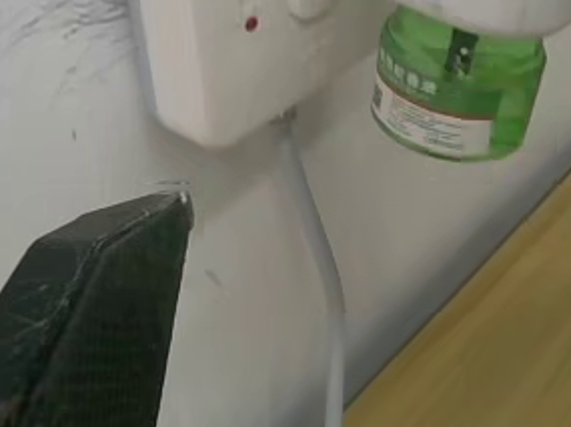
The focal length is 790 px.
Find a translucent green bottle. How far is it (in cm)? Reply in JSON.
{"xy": [457, 93], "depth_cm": 17.6}
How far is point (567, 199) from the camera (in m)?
0.413
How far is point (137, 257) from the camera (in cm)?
8.4
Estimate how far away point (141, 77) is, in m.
0.192
